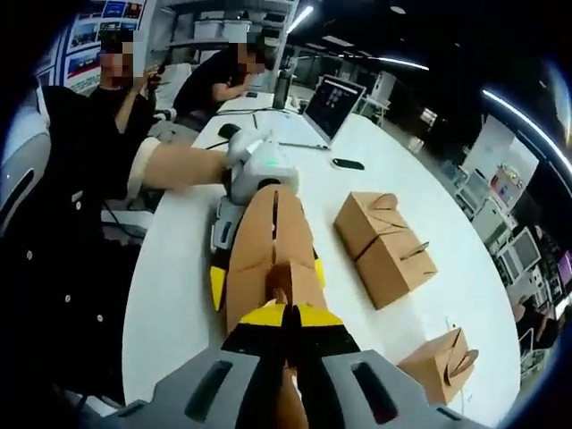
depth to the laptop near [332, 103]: 63 cm
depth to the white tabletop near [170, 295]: 21 cm
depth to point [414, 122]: 385 cm
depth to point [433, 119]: 338 cm
